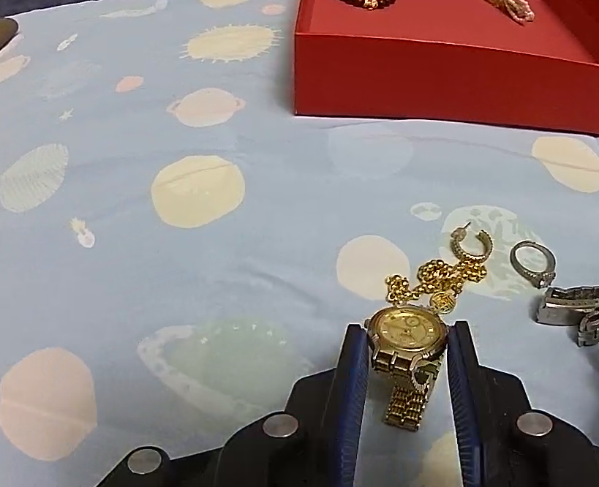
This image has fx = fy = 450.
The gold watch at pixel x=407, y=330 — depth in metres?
0.122
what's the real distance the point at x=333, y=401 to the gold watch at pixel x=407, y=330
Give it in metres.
0.039
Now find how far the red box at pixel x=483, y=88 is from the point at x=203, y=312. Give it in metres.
0.176
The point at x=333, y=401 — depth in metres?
0.092
